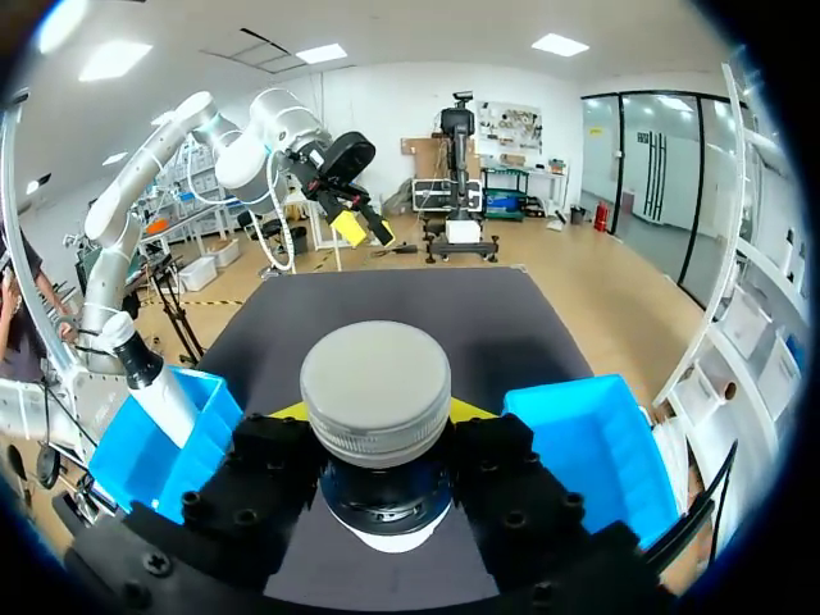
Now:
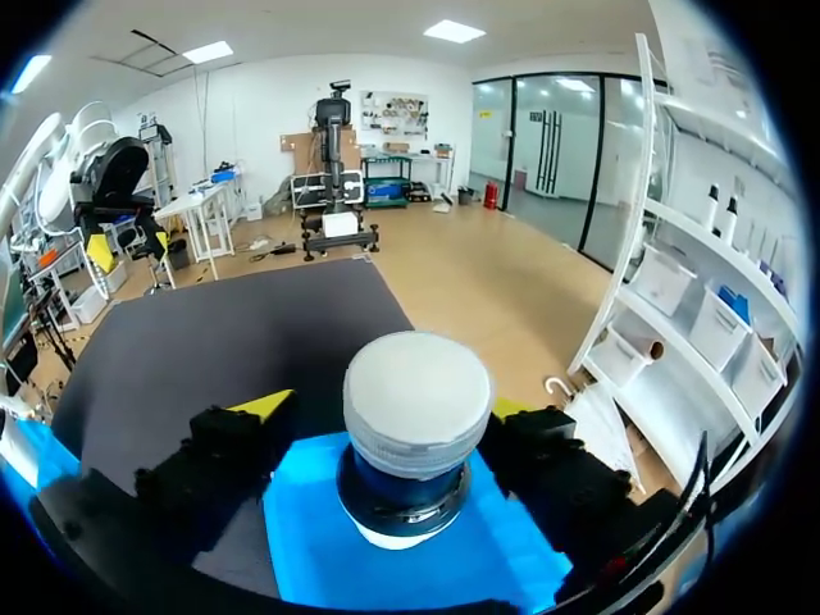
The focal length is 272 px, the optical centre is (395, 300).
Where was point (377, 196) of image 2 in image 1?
[494, 207]
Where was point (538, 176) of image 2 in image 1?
[646, 200]
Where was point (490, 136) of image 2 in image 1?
[600, 155]
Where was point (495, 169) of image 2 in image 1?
[605, 190]
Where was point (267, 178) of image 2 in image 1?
[386, 178]
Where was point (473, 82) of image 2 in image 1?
[581, 97]
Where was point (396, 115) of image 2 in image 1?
[512, 127]
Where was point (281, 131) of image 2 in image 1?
[401, 134]
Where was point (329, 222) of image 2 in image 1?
[453, 228]
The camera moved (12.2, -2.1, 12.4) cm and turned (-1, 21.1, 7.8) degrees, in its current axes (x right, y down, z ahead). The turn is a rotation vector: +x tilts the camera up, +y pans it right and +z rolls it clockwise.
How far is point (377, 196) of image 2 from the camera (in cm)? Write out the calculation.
Match in image 1: (494, 207)
Lens distortion: too large to triangulate
Estimated depth ~ 370.8 cm
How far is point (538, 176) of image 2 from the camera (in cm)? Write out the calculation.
Match in image 1: (646, 200)
Lens distortion: too large to triangulate
Estimated depth ~ 311.6 cm
